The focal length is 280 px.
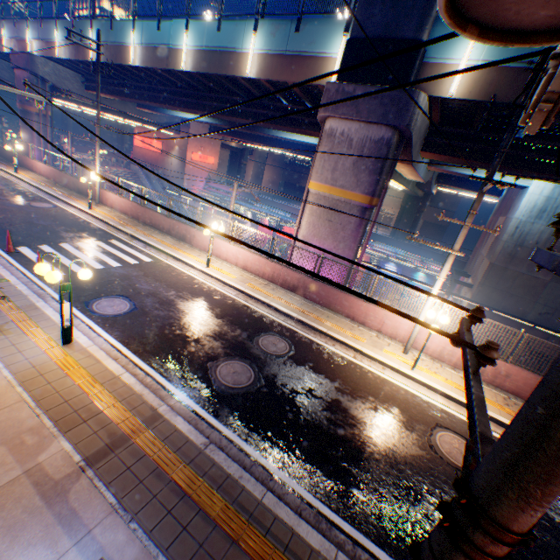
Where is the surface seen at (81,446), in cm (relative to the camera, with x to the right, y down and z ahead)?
(-348, 293, 492)

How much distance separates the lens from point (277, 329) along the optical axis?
10.5 m

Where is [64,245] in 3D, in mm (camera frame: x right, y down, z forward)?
(-9876, -1583, 12820)

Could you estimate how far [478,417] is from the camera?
156 centimetres

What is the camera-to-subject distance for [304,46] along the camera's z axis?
13211 millimetres

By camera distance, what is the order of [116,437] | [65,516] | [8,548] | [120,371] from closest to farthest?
1. [8,548]
2. [65,516]
3. [116,437]
4. [120,371]

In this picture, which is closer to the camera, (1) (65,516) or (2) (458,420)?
(1) (65,516)

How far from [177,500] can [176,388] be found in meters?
2.63

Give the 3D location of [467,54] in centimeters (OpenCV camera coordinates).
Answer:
(694, -833, 1035)

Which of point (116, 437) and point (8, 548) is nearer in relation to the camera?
point (8, 548)

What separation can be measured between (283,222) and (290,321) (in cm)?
1632

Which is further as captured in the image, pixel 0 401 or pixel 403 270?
pixel 403 270

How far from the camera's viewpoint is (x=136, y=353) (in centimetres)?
763

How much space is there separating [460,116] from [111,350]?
16861mm

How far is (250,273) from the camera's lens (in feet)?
47.6

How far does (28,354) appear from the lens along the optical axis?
646 cm

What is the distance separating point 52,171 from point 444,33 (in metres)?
27.5

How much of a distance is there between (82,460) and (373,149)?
13407 millimetres

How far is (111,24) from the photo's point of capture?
19328 mm

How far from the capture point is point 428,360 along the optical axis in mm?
10633

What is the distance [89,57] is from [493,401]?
32.3m

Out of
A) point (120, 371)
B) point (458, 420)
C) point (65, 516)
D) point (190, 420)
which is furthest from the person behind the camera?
point (458, 420)

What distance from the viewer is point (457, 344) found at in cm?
296
